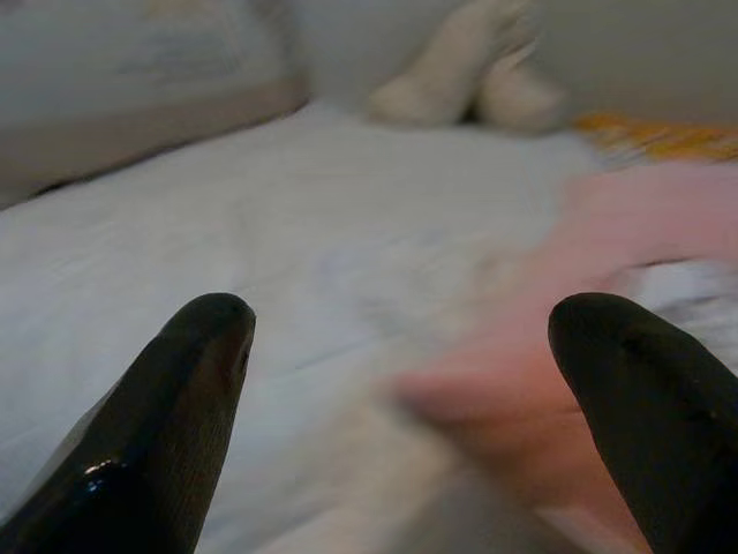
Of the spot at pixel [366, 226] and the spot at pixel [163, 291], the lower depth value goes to the spot at pixel [163, 291].
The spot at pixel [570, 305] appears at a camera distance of 3.8 inches.
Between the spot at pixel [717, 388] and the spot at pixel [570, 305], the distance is 1.4 inches.
